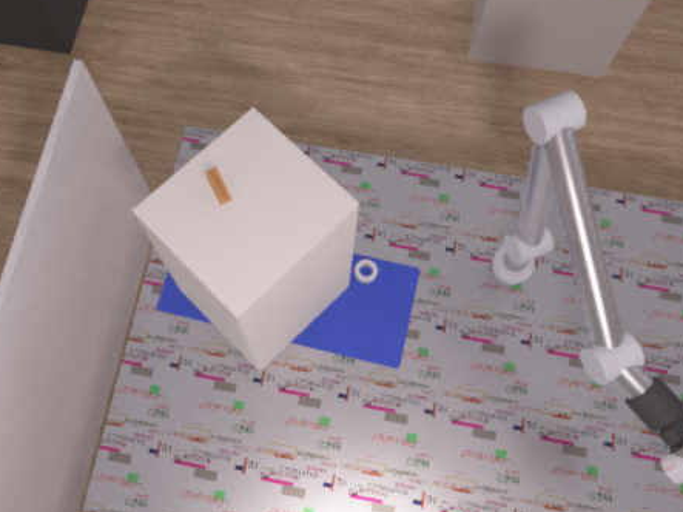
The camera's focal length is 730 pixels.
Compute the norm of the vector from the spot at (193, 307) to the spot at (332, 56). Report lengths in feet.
About 4.3 feet
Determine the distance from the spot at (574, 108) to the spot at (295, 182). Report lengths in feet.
About 1.6 feet
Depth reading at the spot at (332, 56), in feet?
About 8.6 feet
